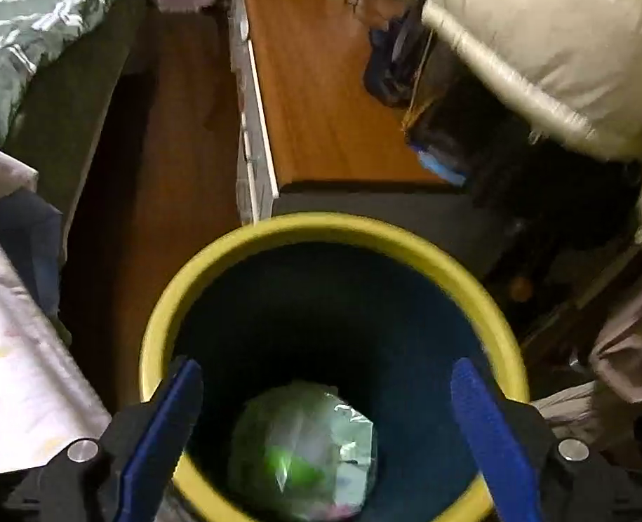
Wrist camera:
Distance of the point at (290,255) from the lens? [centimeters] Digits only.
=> 30.5
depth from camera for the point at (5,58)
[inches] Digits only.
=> 22.8
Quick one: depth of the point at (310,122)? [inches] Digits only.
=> 24.1
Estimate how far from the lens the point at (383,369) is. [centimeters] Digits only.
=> 36.5
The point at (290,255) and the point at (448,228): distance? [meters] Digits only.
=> 0.392
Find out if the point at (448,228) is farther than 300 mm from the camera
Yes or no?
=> yes
